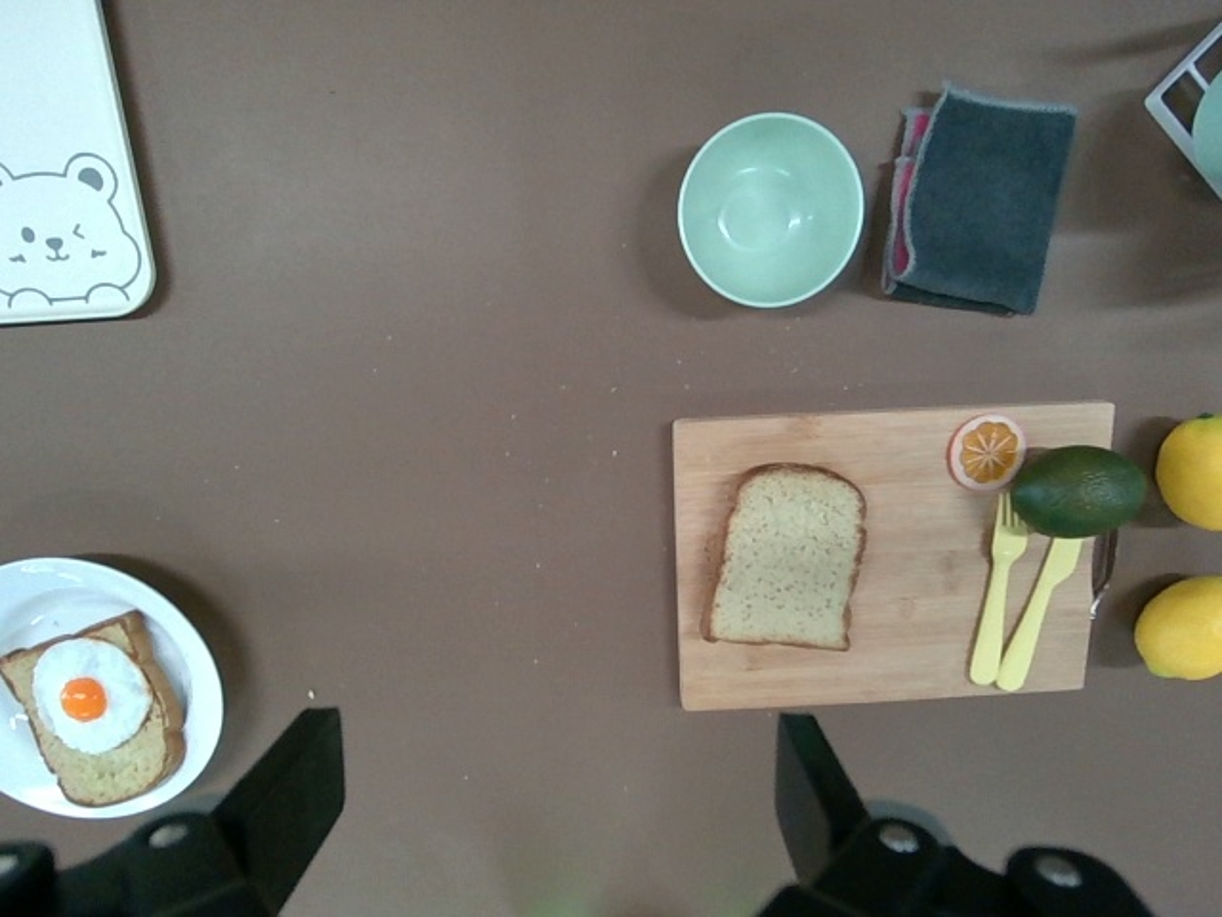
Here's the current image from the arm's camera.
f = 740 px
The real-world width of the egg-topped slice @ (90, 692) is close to 0.093 m.
